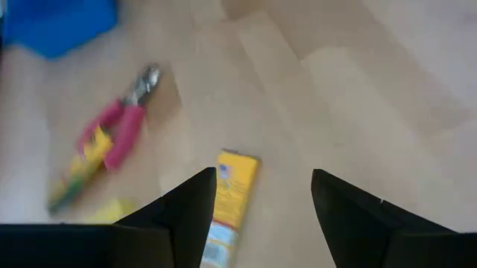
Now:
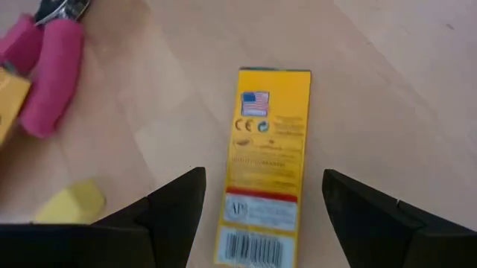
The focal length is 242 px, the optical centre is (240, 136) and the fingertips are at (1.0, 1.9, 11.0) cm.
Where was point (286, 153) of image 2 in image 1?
[235, 202]
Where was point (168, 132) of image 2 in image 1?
[178, 178]
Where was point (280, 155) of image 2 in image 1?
[232, 203]
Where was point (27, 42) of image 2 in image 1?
[114, 114]
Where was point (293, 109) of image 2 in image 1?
[243, 178]
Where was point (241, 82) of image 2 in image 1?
[220, 158]
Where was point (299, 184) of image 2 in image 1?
[240, 221]
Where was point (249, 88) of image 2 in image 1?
[223, 162]
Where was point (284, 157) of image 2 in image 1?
[234, 204]
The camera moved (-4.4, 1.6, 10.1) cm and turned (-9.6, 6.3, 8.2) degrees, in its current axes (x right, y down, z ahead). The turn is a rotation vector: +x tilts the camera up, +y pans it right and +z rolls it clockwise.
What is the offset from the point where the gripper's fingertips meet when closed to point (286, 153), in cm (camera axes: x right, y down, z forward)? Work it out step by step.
Same point in image 1: (235, 202)
Lens distortion: small
Corrected for the turn = (235, 202) rotated by (9.6, -6.3, -8.2) degrees = (215, 162)
Parallax in x = 215 - 286 = -71 px
Pixels from centre = 215 - 240 = -25 px
Depth = (focal length × move right - pixels from centre × move ahead) / parallax = (242 × (-4.4) - (-25) × 10.1) / (-71) = (-1064.8 - (-252.5)) / (-71) = -812.3 / (-71) = 11.4 cm
Right of the camera = (x - centre x) × depth / focal length = (286 - 240) × 11.4 / 242 = 2.2 cm
Down from the camera = (y - centre y) × depth / focal length = (153 - 136) × 11.4 / 242 = 0.8 cm
From the fingertips = (right, down, depth) - fingertips = (2.2, 0.8, 11.4) - (1.0, 1.9, 11.0) = (1.2, -1.1, 0.4) cm
Would closing now pinch that exact spot? maybe
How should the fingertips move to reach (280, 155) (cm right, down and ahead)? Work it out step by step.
Same point in image 1: (232, 203)
Lens distortion: small
Corrected for the turn = (232, 203) rotated by (9.6, -6.3, -8.2) degrees = (212, 164)
Parallax in x = 212 - 280 = -68 px
Pixels from centre = 212 - 240 = -28 px
Depth = (focal length × move right - pixels from centre × move ahead) / parallax = (242 × (-4.4) - (-28) × 10.1) / (-68) = (-1064.8 - (-282.8)) / (-68) = -782 / (-68) = 11.5 cm
Right of the camera = (x - centre x) × depth / focal length = (280 - 240) × 11.5 / 242 = 1.9 cm
Down from the camera = (y - centre y) × depth / focal length = (155 - 136) × 11.5 / 242 = 0.9 cm
From the fingertips = (right, down, depth) - fingertips = (1.9, 0.9, 11.5) - (1.0, 1.9, 11.0) = (0.9, -1.0, 0.5) cm
Would closing now pinch that exact spot? maybe
